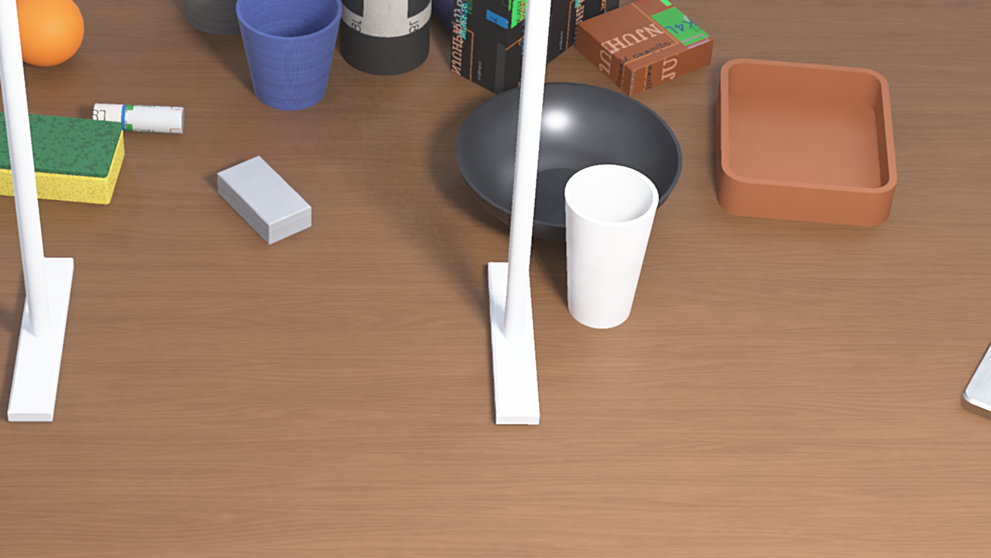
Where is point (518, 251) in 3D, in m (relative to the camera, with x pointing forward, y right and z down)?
(1.623, 0.016, -0.019)

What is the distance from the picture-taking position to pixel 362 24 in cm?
189.5

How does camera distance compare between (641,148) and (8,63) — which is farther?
(641,148)

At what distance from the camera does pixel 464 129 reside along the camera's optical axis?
180.2 cm

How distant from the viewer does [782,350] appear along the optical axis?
1.708 m

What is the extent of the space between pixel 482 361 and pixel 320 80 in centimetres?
32.1

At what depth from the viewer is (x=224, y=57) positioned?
193.3 cm

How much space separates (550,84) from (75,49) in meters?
0.392

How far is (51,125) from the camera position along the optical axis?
5.919ft

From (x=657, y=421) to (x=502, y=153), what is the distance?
0.969 ft

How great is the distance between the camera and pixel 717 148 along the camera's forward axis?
6.121 feet

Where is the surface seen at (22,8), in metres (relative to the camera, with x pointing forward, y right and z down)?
(1.876, -0.383, -0.219)

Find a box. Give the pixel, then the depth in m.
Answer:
[643, 44], 1.929 m

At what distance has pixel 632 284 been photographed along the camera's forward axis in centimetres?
169.4

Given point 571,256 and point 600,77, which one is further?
point 600,77

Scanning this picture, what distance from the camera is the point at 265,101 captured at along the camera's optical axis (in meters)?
1.886

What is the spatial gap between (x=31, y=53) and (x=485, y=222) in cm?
40.2

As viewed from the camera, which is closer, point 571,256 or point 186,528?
point 186,528

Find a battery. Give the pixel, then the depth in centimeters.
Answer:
(142,117), 184.1 centimeters
